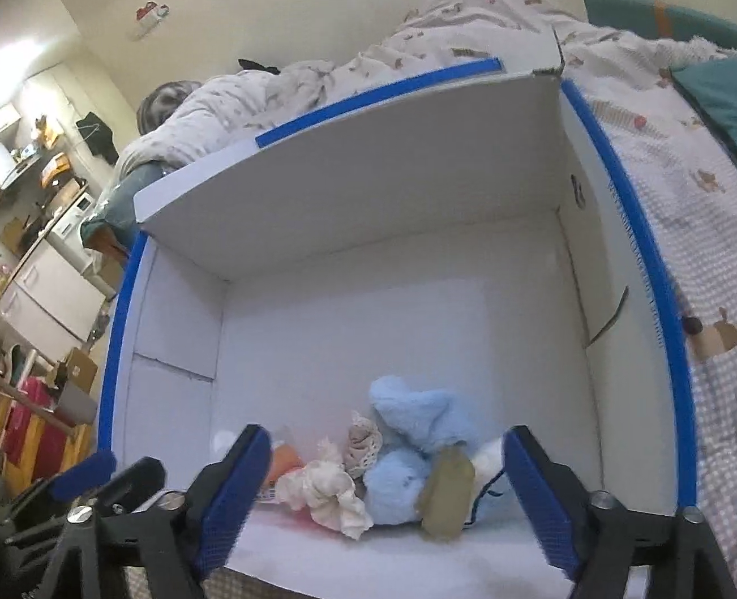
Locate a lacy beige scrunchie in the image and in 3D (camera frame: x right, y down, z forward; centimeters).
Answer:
(361,439), at (-0.4, 7.6, 17.9)

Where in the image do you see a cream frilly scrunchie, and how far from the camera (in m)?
[330,492], 0.151 m

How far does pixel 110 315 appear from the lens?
2.103 metres

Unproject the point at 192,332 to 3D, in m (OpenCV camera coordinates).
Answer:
(-0.166, 0.027, 0.298)

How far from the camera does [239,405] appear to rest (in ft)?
0.936

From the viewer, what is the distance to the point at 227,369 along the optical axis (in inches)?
12.17

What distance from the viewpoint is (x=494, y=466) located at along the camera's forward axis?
150mm

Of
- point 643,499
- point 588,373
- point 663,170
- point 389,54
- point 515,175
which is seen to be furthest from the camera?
point 389,54

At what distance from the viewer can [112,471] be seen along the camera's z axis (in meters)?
0.171

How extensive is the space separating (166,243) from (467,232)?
262 millimetres

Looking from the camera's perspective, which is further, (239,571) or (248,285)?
(248,285)

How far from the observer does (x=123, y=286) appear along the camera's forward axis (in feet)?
0.775

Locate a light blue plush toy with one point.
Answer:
(421,427)

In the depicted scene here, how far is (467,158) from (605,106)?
0.376 metres

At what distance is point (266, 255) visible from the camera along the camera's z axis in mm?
310

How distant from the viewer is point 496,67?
32.0 cm

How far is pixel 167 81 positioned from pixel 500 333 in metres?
1.827

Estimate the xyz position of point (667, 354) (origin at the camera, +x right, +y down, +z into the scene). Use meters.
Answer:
(0.096, 0.014, 0.080)

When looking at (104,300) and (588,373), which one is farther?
(104,300)

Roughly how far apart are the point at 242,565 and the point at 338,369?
0.161 metres
